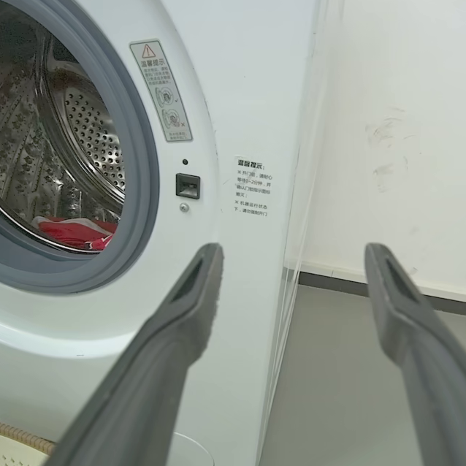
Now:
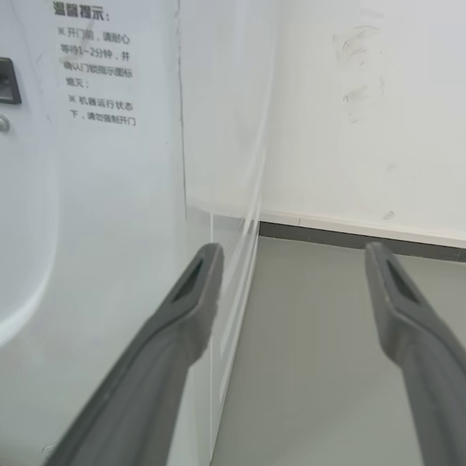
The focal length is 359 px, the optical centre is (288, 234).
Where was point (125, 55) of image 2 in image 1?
[268, 184]
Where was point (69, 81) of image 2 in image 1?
[237, 193]
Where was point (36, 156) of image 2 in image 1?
[199, 226]
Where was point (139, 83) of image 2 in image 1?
[272, 197]
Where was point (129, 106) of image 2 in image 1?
[265, 207]
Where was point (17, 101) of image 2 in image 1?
[197, 197]
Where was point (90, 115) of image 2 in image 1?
[244, 210]
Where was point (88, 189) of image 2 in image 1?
[232, 247]
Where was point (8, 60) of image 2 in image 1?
[198, 177]
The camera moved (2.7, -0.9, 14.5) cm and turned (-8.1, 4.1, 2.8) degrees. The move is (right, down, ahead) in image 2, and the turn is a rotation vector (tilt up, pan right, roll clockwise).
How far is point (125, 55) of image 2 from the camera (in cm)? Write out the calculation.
Match in image 1: (268, 184)
Lens distortion: small
Without the rotation = (268, 184) rotated by (8.1, -4.1, -2.8) degrees = (237, 132)
Disparity in x = 237 − 125 = 112 px
Pixels from centre = 237 − 288 = -51 px
Depth = (focal length × move right − pixels from centre × move ahead) / disparity = (359 × 2.7 − (-51) × 14.5) / 112 = (969.3 − (-739.5)) / 112 = 1708.8 / 112 = 15.3 cm
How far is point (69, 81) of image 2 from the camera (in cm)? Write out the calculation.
Match in image 1: (237, 193)
Lens distortion: small
Without the rotation = (237, 193) rotated by (8.1, -4.1, -2.8) degrees = (205, 143)
Disparity in x = 205 − 69 = 136 px
Pixels from centre = 205 − 288 = -83 px
Depth = (focal length × move right − pixels from centre × move ahead) / disparity = (359 × 2.7 − (-83) × 14.5) / 136 = (969.3 − (-1203.5)) / 136 = 2172.8 / 136 = 16.0 cm
